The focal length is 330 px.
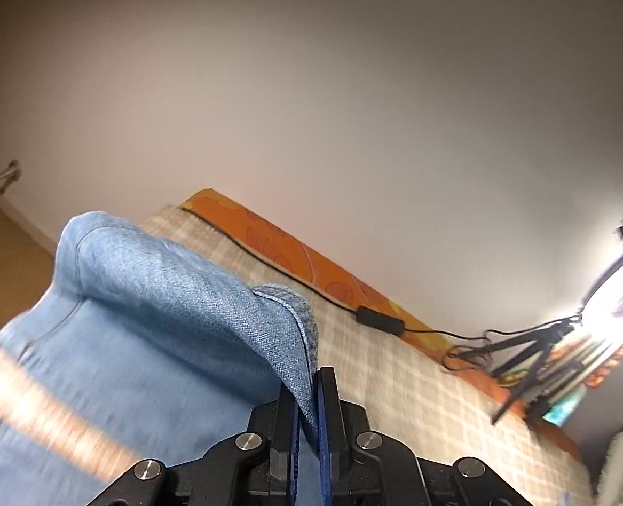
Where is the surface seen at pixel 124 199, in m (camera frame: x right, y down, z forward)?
(-0.299, -0.095, 0.471)

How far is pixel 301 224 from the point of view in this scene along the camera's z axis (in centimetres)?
46.3

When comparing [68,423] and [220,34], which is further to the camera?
[220,34]

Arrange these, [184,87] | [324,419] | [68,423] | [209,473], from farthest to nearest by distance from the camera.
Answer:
[184,87] → [68,423] → [324,419] → [209,473]

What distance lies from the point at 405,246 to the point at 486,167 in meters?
0.161

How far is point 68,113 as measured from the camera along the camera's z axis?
1.338 feet

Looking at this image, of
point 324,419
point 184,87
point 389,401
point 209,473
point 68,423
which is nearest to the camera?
point 209,473

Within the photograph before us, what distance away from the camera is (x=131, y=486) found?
0.051m

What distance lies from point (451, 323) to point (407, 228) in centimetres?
17.1

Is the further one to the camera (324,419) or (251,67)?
(251,67)

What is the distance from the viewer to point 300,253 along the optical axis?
413 millimetres

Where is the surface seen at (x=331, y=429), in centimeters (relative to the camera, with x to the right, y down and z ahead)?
(0.6, 4.7, 8.0)

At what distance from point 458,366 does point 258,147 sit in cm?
41.8

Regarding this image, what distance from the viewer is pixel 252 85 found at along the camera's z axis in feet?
1.258

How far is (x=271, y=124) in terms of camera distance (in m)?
0.408

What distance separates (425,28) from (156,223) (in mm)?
379

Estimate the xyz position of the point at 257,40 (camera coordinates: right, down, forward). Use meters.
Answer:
(-0.066, -0.271, 0.354)

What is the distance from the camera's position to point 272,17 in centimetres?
33.7

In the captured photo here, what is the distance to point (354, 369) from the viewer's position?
300 millimetres

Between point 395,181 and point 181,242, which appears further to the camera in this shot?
point 395,181

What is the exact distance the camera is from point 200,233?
1.066 ft

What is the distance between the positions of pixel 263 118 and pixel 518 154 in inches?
13.16

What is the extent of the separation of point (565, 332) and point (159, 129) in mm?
658
